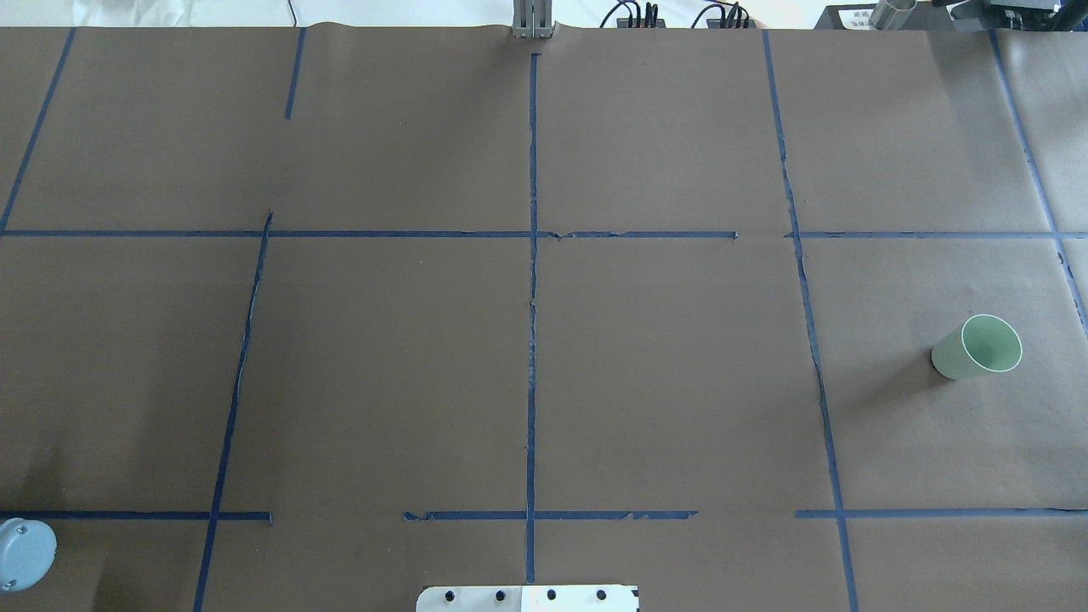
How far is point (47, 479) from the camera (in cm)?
76.2
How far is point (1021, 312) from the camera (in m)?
0.859
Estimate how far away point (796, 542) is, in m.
0.747
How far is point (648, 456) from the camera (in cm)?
78.5
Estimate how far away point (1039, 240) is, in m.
0.900
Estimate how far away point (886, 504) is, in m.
0.766
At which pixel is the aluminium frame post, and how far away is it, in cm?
(531, 19), 98.8 cm
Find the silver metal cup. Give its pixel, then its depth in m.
(887, 14), 1.076 m
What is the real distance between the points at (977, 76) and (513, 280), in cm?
86.8
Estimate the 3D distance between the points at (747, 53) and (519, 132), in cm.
42.2
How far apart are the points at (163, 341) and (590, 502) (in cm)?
62.8
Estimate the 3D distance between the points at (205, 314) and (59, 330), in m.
0.197
